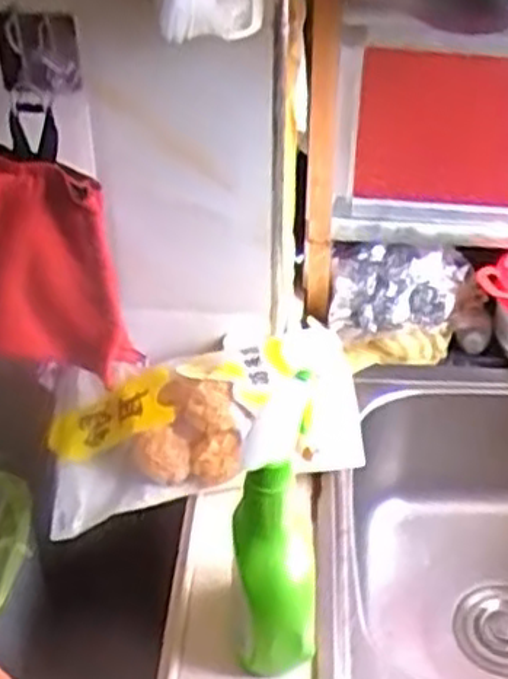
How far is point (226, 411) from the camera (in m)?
0.836
